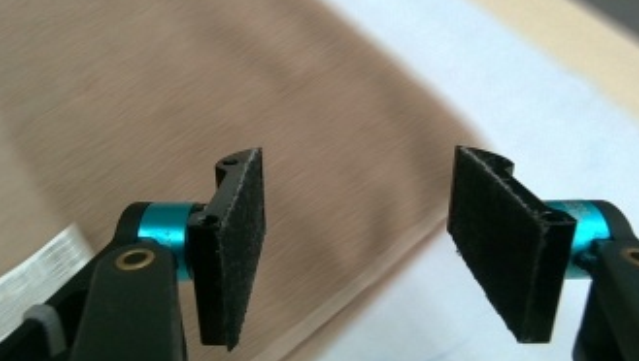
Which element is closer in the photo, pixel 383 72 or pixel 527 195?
pixel 527 195

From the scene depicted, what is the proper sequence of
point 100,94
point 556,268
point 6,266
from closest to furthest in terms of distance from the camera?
point 556,268
point 6,266
point 100,94

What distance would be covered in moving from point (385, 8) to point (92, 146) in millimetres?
198

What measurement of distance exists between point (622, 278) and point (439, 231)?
0.496 feet

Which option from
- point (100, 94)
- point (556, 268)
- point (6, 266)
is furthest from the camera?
point (100, 94)

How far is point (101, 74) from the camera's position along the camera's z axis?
25.1 centimetres

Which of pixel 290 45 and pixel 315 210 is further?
pixel 290 45

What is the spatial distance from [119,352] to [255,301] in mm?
152

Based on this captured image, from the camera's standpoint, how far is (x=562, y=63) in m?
0.257

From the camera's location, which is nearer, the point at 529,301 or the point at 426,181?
the point at 529,301

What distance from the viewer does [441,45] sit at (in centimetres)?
26.0

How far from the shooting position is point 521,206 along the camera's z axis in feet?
0.256

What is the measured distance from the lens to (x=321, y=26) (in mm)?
266

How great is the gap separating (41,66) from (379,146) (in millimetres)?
211

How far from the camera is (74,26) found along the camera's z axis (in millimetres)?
267

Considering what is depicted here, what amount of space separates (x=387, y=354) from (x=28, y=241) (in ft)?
0.599

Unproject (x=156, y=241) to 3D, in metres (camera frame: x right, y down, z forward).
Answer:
(-0.030, 0.011, 0.076)

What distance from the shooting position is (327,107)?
9.52 inches

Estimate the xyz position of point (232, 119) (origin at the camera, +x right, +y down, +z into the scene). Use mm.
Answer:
(-50, -35, 238)

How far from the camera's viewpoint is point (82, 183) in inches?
8.73

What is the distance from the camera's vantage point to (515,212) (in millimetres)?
80

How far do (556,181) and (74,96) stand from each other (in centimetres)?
27.6

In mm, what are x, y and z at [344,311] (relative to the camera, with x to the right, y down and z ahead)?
(12, 60, 197)
